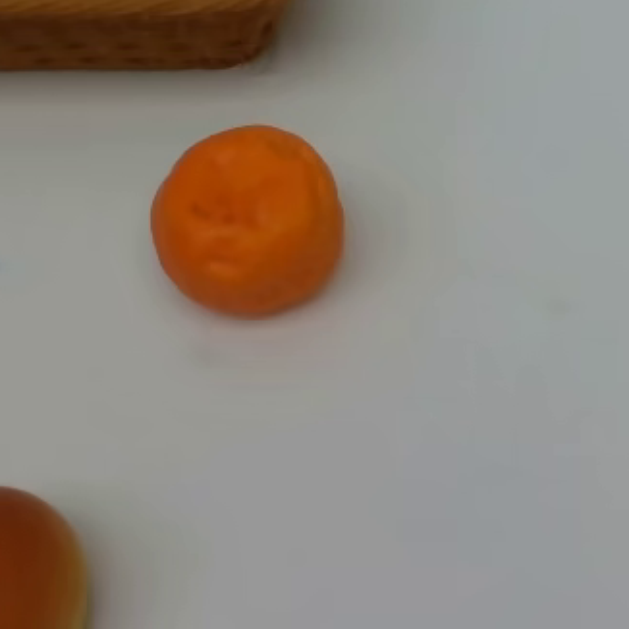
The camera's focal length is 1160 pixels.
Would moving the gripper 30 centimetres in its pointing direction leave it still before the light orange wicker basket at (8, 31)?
yes
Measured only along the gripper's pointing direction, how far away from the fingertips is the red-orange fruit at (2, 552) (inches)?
7 inches
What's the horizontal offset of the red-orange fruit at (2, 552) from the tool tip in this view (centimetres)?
10 centimetres left
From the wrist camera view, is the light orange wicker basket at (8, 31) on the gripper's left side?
yes
